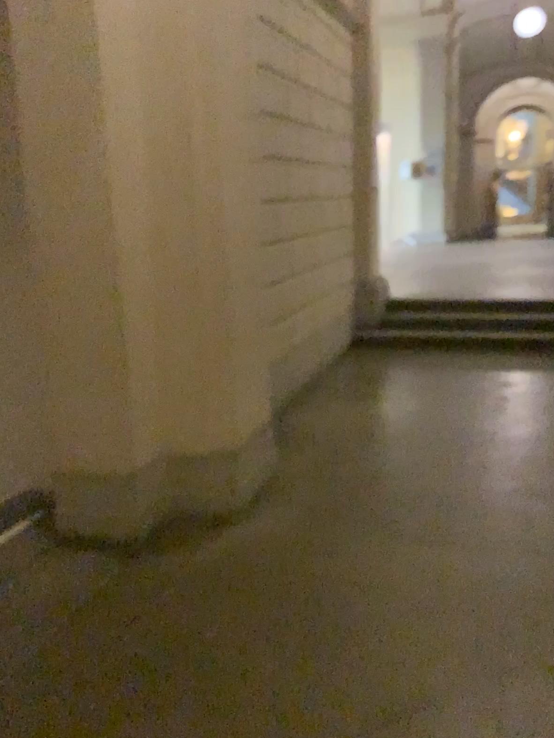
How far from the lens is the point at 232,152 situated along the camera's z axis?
3307mm

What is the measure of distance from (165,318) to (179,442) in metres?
0.57

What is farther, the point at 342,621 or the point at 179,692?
the point at 342,621

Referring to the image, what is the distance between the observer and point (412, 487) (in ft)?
12.9

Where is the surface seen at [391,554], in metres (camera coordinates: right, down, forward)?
(0.48, 0.78, 3.20)

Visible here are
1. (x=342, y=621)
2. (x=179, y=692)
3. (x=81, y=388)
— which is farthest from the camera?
(x=81, y=388)

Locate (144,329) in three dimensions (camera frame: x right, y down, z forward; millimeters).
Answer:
(-583, -176, 3374)

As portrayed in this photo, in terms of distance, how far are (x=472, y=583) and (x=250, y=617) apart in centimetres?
87

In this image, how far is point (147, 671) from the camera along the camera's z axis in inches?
97.1

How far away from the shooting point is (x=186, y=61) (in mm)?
3212

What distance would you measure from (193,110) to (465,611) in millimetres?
2286

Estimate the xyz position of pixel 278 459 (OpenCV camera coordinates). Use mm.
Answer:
(9, 505, 4278)

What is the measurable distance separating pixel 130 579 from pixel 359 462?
1.65 metres

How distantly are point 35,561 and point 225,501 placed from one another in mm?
866

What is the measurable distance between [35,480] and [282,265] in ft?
5.63

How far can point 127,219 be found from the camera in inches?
128

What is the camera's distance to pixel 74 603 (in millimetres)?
2893

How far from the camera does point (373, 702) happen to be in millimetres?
2281

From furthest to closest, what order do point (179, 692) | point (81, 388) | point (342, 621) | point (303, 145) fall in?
1. point (303, 145)
2. point (81, 388)
3. point (342, 621)
4. point (179, 692)

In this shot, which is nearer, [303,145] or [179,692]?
[179,692]

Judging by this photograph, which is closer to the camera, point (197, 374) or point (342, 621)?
point (342, 621)

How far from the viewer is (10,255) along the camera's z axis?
12.1ft

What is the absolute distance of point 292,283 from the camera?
14.8 ft
